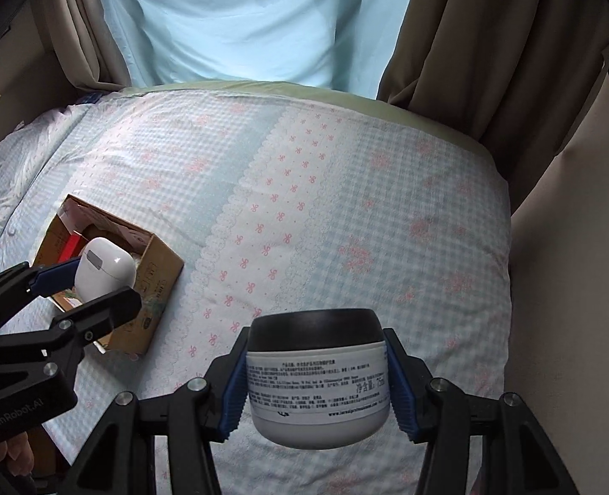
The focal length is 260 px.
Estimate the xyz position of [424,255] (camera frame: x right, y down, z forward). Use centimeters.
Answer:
(18.8, 1.1, 37.7)

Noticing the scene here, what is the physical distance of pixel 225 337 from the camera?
339mm

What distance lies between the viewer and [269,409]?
0.08m

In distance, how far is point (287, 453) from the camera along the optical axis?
25.9 cm

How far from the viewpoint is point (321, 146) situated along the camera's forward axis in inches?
19.18

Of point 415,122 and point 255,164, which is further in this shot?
point 415,122

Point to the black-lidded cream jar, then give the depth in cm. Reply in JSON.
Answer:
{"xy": [318, 385], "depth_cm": 7.4}

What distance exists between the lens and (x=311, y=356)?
0.08 m

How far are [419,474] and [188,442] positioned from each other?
36.4 cm

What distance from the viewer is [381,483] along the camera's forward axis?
22.6 centimetres

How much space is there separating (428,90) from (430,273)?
457mm

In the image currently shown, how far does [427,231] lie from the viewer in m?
0.40

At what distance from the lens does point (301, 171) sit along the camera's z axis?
0.46m

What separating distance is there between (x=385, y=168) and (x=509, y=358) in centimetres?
51.5

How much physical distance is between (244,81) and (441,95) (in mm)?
544

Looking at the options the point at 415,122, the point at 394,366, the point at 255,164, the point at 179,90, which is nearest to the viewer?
the point at 394,366

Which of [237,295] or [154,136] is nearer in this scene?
[237,295]

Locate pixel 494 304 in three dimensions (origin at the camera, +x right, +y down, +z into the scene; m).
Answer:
(0.320, 0.090, 0.343)
